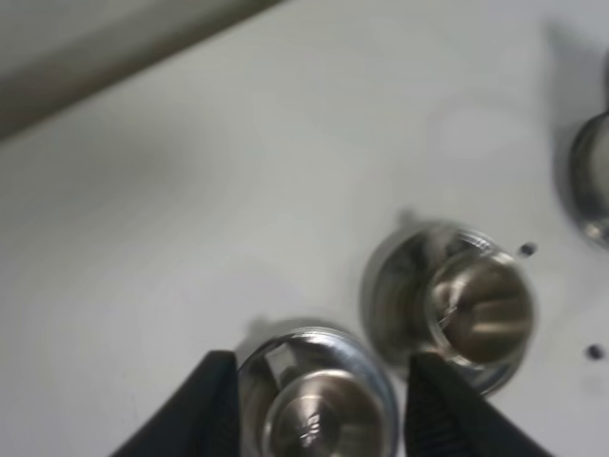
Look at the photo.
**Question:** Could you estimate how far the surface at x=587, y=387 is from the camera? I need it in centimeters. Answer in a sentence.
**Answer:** In camera coordinates, the surface at x=587, y=387 has a depth of 34.6 centimeters.

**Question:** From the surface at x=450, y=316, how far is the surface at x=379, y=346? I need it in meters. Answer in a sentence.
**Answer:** The surface at x=450, y=316 and the surface at x=379, y=346 are 0.043 meters apart.

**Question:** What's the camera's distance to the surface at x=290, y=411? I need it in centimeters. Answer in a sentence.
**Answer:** Along the camera's viewing axis, the surface at x=290, y=411 is 27.7 centimeters out.

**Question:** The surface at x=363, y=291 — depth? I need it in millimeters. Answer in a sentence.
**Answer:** From the lens, the surface at x=363, y=291 is about 321 millimeters away.

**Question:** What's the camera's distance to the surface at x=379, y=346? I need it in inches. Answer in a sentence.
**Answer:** The range from the camera to the surface at x=379, y=346 is 12.4 inches.

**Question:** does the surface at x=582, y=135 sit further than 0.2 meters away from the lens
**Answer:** Yes.

